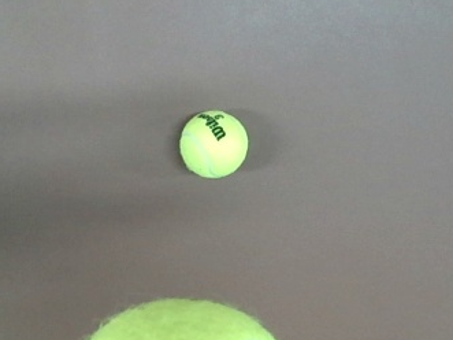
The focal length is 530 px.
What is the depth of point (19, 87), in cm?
55.2
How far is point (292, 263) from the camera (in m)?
0.612
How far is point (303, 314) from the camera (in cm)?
63.1
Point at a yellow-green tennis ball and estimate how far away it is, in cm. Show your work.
Pixel: (212, 137)
Edge pixels: (179, 143), (247, 143)
Size in pixels = 247 - 179 = 68 px
Physical size ≈ 6.7 cm
Depth = focal length × physical size / size in pixels = 530 × 6.7 / 68 = 52.2 cm
